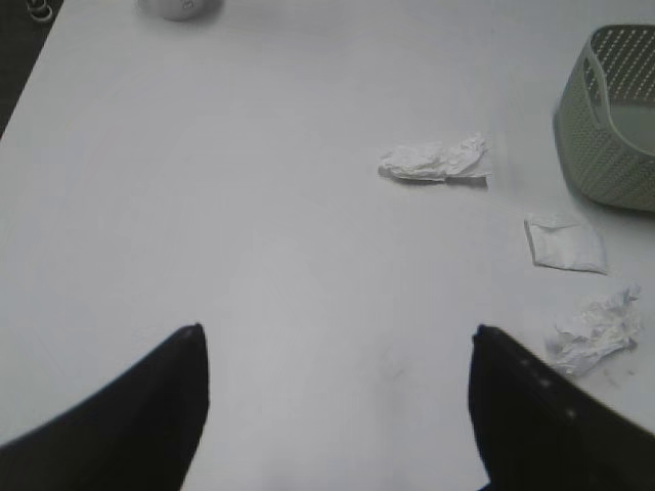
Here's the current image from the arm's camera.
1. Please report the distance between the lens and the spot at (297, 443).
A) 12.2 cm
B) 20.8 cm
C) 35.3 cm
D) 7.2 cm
C
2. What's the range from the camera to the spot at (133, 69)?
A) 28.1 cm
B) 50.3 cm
B
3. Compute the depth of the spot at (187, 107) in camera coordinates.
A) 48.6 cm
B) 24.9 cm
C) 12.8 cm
A
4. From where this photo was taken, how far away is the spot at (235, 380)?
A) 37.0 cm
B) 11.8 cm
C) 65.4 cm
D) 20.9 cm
A
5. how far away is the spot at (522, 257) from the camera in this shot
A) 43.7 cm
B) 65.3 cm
A
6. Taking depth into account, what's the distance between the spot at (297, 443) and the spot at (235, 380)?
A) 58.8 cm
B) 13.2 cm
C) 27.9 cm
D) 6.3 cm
D
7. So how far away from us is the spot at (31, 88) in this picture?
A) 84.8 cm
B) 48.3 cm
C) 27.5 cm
B
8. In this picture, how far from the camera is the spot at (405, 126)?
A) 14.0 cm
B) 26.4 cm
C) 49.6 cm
C
